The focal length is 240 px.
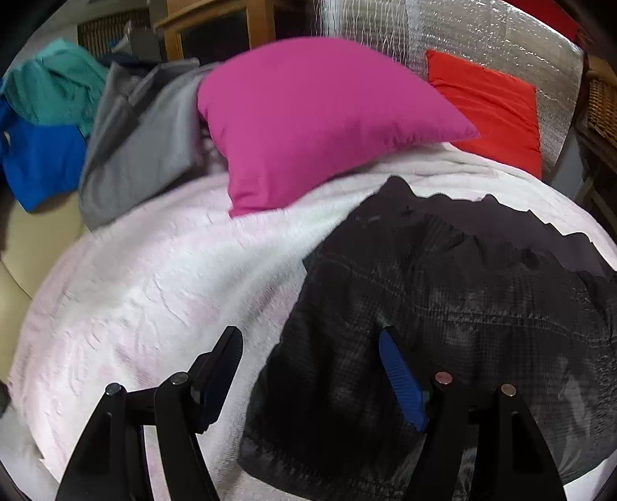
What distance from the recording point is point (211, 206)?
30.9 centimetres

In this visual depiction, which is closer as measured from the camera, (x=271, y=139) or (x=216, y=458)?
(x=216, y=458)

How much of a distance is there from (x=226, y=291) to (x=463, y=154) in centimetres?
48.5

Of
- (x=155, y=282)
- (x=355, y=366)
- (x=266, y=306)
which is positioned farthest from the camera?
(x=155, y=282)

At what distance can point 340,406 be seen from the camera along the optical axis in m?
0.094

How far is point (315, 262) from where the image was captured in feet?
0.548

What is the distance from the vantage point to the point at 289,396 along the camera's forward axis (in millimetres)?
98

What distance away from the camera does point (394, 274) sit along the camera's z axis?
149 millimetres

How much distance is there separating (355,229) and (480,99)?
681 mm

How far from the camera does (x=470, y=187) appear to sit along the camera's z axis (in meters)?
0.326

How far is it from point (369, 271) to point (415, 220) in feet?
0.263

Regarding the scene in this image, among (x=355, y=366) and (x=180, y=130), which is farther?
(x=180, y=130)

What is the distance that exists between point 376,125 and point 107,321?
385 millimetres

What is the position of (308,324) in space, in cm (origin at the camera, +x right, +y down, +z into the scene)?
(0.0, 3.9, 12.4)

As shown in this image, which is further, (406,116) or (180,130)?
(180,130)

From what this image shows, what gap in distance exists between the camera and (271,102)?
26.6 centimetres

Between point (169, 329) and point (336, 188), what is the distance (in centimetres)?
25.3

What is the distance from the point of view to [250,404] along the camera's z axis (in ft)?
0.324

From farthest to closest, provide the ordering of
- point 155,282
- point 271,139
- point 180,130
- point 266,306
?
point 180,130
point 271,139
point 155,282
point 266,306

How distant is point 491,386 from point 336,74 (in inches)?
14.61

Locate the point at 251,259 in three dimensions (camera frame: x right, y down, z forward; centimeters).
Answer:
(-5.5, 0.8, 23.1)

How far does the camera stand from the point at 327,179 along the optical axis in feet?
1.062

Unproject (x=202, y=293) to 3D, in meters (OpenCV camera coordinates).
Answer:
(-0.097, 0.039, 0.206)
